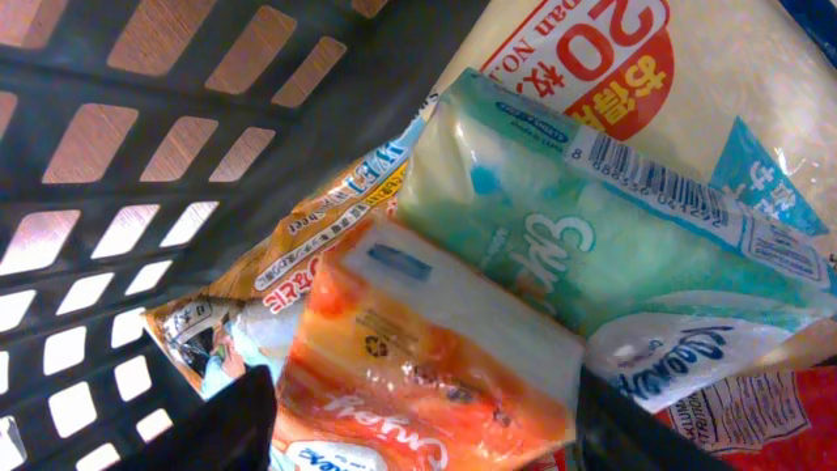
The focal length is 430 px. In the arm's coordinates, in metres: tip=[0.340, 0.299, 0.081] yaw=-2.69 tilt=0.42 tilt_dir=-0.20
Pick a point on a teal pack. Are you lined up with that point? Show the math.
Teal pack: at (590, 249)
Where the gripper would land: (415, 386)
Offset right in the image: about 0.034 m
Offset up in the image: about 0.035 m
Image right, in the arm's axes = (cos(yaw), sin(yaw)) = (cos(-2.69), sin(-2.69)) = (-0.900, -0.436)
Image up, in the arm's axes = (-sin(yaw), cos(yaw)) = (0.436, -0.900)
Move = offset right * image right + offset up * image up = 0.034 * (-0.900, -0.436) + 0.035 * (0.436, -0.900) = (-0.015, -0.046) m
Target = tip + move = (0.340, 0.299) + (-0.015, -0.046) = (0.325, 0.253) m
Distance to move = sqrt((-0.015)^2 + (-0.046)^2) = 0.048 m
Lined up (within 0.02 m)? 0.048 >= 0.02, so no
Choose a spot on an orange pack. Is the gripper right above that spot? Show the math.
Orange pack: at (432, 342)
Where the gripper would land: (415, 386)
Offset right in the image: about 0.008 m
Offset up in the image: about 0.019 m
Image right, in the arm's axes = (cos(yaw), sin(yaw)) = (cos(-2.69), sin(-2.69)) = (-0.900, -0.436)
Image up, in the arm's axes = (-sin(yaw), cos(yaw)) = (0.436, -0.900)
Move = offset right * image right + offset up * image up = 0.008 * (-0.900, -0.436) + 0.019 * (0.436, -0.900) = (0.001, -0.021) m
Target = tip + move = (0.340, 0.299) + (0.001, -0.021) = (0.341, 0.278) m
Distance to move = sqrt(0.001^2 + (-0.021)^2) = 0.021 m
Lined up (within 0.02 m)? 0.021 >= 0.02, so no
